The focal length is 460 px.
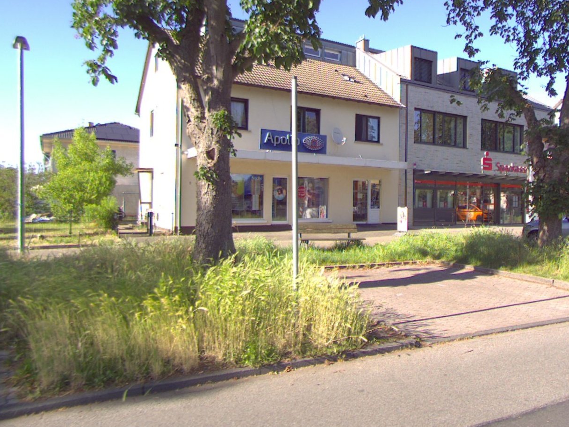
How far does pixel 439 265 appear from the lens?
10.3m

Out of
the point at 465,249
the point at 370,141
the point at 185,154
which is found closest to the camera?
the point at 465,249

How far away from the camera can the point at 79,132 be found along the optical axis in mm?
29899

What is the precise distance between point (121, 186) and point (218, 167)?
30352mm

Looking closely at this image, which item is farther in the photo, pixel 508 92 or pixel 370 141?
pixel 370 141

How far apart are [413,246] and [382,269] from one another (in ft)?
8.15

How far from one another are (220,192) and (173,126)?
12.3 metres

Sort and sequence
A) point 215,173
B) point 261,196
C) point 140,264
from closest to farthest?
point 140,264, point 215,173, point 261,196

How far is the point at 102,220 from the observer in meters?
17.7

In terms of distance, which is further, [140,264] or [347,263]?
[347,263]

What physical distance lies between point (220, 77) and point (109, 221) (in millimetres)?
12165

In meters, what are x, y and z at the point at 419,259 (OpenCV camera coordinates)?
(3.34, 1.11, 11.14)

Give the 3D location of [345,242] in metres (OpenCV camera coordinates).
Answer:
(1.73, 0.77, 12.80)

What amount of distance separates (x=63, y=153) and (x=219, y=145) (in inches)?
1040

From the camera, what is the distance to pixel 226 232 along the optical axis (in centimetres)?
740

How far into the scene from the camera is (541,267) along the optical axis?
899cm

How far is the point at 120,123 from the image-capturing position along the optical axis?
135 feet

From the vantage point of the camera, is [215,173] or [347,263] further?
[347,263]

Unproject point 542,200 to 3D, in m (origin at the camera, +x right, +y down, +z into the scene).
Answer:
(5.92, -0.28, 9.98)

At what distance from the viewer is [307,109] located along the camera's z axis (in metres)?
21.7

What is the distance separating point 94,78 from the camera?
873 centimetres

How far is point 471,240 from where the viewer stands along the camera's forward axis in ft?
37.2

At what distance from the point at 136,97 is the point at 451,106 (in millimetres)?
17394
